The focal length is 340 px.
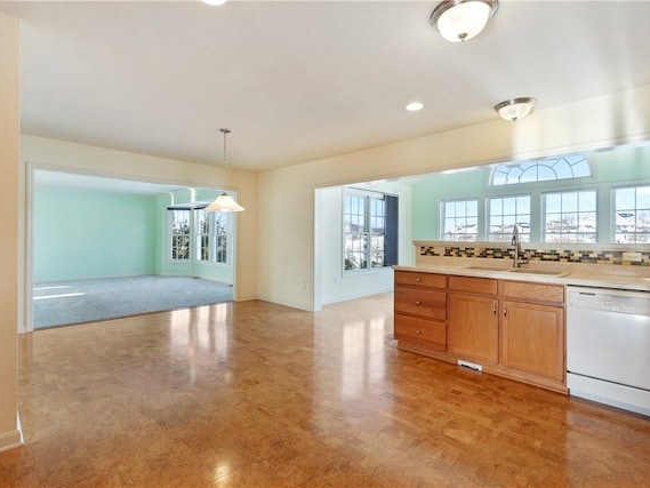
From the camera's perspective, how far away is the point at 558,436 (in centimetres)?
215

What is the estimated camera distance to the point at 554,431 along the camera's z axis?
7.24 ft

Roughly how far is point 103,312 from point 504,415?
5764 millimetres

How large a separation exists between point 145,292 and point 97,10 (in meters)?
6.65

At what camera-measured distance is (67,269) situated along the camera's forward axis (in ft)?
30.5

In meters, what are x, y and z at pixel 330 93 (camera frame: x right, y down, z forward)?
(0.05, -1.31, 2.94)

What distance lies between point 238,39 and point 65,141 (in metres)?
3.79

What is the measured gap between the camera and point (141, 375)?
3.07 metres

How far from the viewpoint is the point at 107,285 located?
27.7ft

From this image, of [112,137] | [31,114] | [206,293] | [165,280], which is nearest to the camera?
[31,114]

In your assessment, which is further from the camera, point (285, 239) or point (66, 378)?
point (285, 239)

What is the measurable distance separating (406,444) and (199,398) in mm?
1584

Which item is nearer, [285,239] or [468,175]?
[285,239]

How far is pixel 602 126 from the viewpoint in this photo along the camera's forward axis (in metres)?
2.91

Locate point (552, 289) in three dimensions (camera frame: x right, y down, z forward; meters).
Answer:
(1.87, 0.38, 2.79)

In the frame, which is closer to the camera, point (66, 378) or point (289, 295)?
point (66, 378)

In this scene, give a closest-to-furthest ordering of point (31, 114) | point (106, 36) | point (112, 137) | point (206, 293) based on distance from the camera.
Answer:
1. point (106, 36)
2. point (31, 114)
3. point (112, 137)
4. point (206, 293)

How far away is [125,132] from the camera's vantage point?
4.09 m

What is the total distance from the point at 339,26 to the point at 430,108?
5.05 feet

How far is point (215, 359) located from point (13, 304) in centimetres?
185

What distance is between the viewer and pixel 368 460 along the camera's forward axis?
1.91 m

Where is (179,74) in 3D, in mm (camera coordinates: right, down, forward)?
(-1129, -1315, 2633)

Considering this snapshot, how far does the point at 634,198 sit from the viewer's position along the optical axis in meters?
6.03
